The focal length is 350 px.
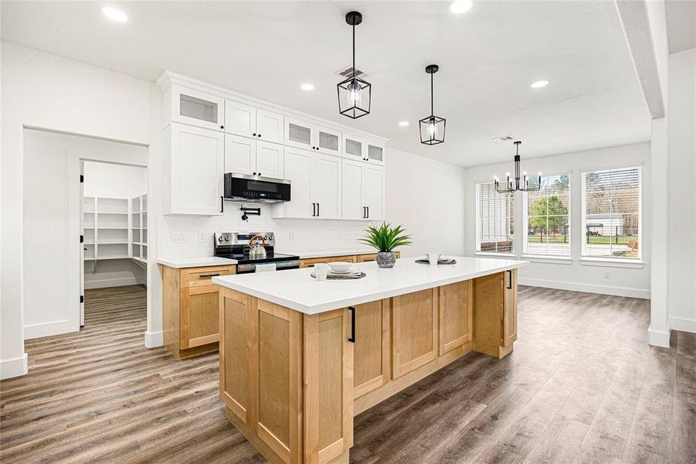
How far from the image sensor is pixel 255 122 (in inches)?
160

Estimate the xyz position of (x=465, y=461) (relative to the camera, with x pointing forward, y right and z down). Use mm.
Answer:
(1822, 618, 1206)

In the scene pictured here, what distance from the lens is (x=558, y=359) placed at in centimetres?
321

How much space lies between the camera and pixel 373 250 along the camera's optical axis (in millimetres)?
5473

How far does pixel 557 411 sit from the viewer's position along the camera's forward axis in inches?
91.1

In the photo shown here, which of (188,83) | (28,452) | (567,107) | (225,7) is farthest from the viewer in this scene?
(567,107)

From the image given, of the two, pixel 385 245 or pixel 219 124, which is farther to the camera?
pixel 219 124

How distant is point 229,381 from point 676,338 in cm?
466

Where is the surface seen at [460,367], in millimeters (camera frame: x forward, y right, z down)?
(3033, 982, 1188)

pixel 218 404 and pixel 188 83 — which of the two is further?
pixel 188 83

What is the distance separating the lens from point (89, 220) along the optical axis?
6.92m

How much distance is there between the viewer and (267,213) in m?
4.52

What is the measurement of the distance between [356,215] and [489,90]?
2433 mm

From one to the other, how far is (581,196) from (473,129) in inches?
122

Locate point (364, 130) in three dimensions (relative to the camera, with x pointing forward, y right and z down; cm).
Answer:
(529, 26, -155)

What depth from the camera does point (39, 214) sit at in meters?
3.97

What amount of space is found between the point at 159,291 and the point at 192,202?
101 cm

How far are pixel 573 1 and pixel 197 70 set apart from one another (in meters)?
3.11

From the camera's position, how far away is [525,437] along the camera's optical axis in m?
2.03

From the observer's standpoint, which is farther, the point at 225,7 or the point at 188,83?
the point at 188,83

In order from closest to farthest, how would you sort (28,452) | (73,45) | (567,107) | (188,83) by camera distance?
(28,452) < (73,45) < (188,83) < (567,107)

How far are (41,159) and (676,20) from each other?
6796 mm

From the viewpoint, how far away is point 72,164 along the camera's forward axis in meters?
4.21
